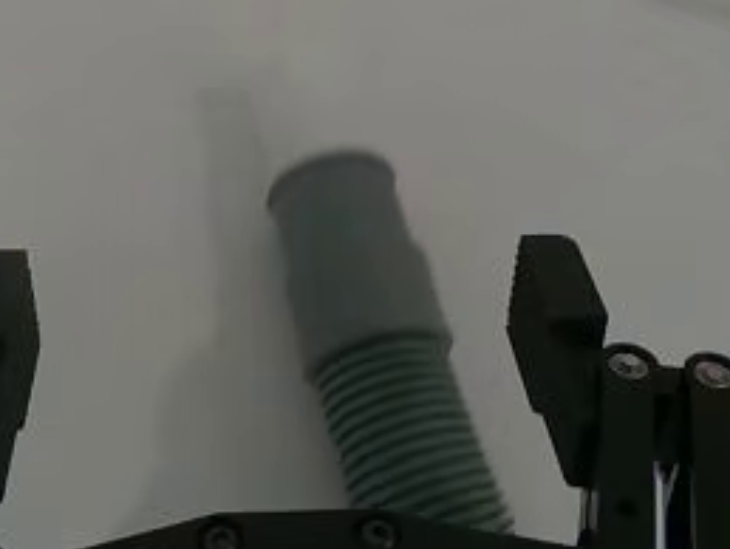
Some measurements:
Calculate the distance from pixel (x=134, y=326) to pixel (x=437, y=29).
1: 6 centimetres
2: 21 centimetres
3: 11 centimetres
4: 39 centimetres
3
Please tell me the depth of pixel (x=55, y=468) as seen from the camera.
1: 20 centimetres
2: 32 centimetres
1
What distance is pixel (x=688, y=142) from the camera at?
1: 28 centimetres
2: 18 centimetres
1
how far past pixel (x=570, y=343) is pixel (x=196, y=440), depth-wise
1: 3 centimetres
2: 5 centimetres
2
